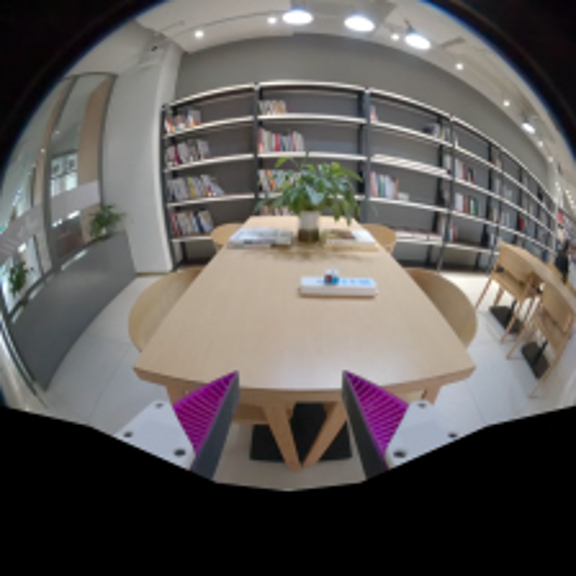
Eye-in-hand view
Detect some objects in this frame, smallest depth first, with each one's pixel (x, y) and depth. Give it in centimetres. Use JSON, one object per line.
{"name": "white power strip", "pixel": [309, 286], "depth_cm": 55.7}
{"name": "wooden chair", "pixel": [446, 297], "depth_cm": 64.0}
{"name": "wooden chair", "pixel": [158, 299], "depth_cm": 66.9}
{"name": "book", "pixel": [330, 237], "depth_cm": 87.8}
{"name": "book", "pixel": [245, 237], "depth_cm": 91.5}
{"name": "wooden chair", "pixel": [219, 235], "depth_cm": 118.2}
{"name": "wooden chair", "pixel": [387, 237], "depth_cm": 123.8}

